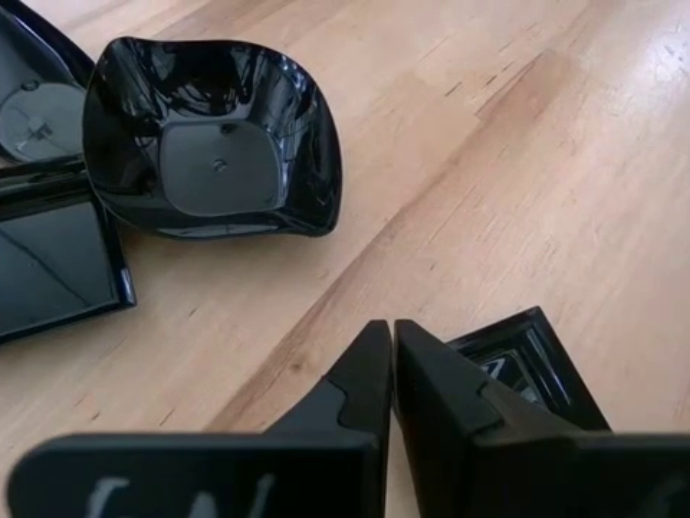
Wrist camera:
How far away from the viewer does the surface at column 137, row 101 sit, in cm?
17.6 cm

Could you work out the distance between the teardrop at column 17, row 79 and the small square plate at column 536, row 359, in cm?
22.3 cm

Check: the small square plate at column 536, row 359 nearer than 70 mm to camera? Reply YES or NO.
NO

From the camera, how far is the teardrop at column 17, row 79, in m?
0.186 m

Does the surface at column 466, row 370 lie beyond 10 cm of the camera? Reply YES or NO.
NO

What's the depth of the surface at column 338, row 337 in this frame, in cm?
16.1 cm

